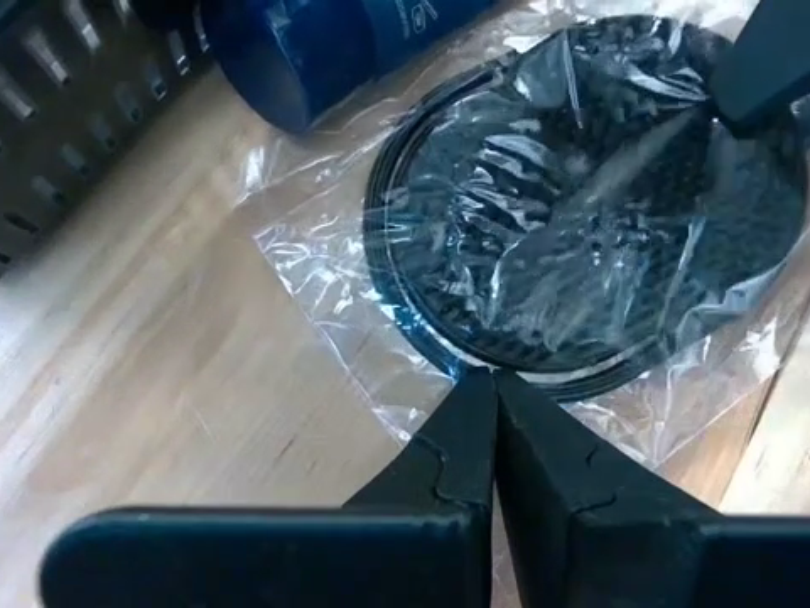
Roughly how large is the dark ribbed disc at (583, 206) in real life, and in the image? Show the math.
Physical span ≈ 7.8 cm
Edge pixels: (395, 310), (725, 129)
Span in pixels = √((725 - 395)² + (310 - 129)²) = 376 px
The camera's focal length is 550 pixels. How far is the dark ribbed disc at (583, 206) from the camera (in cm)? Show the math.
Depth = focal length × physical span / span in pixels = 550 × 7.8 / 376 = 11.4 cm
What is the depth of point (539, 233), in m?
0.109
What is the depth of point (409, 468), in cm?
6.6
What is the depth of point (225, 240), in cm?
11.7
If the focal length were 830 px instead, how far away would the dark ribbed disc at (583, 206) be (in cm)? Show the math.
Depth = focal length × physical span / span in pixels = 830 × 7.8 / 376 = 17.2 cm
